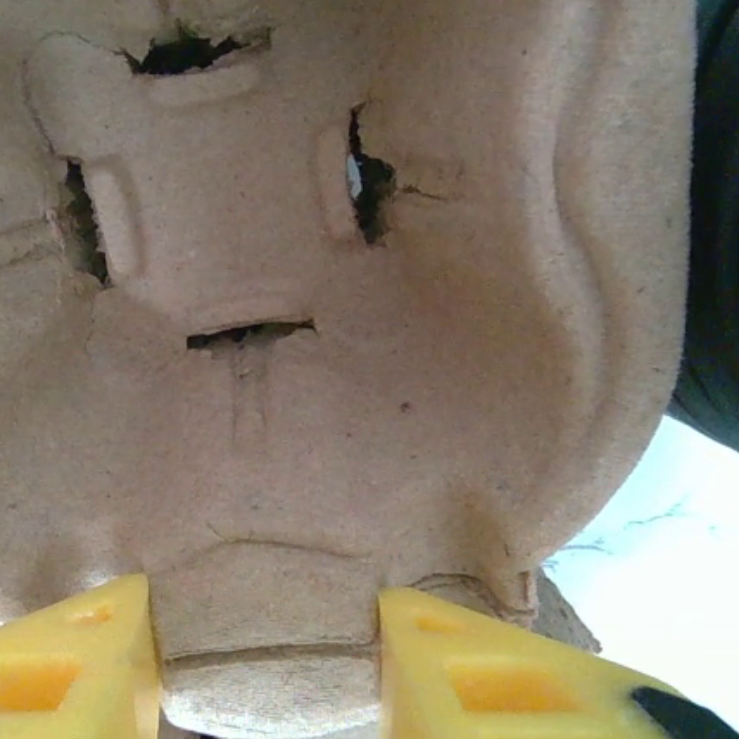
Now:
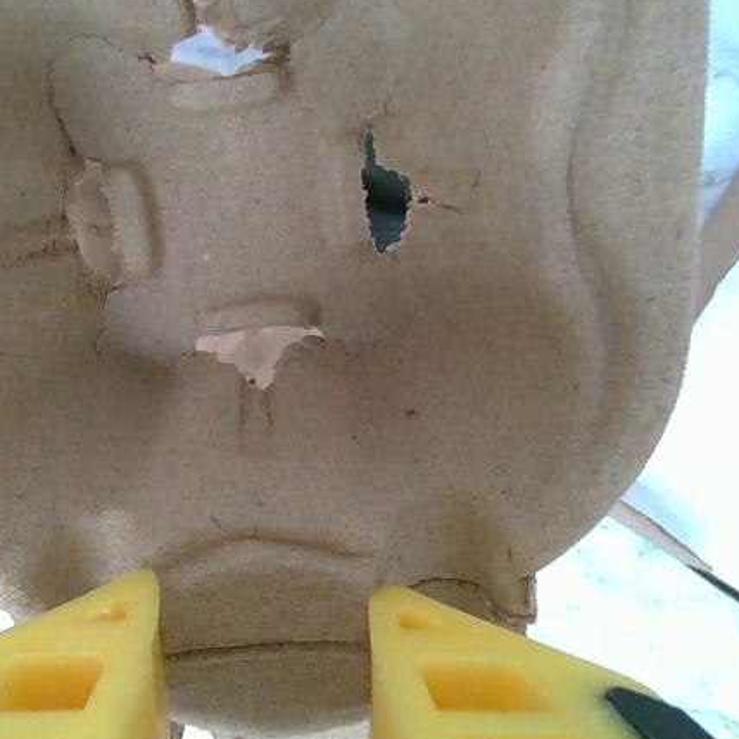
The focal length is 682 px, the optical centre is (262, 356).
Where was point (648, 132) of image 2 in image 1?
moved
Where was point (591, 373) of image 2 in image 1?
moved
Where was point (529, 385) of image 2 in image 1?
moved
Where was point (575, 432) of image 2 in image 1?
moved
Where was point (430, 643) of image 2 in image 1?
on the gripper
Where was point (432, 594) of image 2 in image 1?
moved
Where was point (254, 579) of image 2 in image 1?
moved
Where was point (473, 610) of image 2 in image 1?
moved
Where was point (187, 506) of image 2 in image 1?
moved
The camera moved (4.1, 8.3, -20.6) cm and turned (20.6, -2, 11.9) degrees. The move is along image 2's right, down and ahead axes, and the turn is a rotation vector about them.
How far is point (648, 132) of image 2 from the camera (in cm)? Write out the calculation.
In image 1: it moved, so can't triangulate
Depth ≈ 6.9 cm
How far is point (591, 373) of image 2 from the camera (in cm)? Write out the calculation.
In image 1: it moved, so can't triangulate
Depth ≈ 8.0 cm
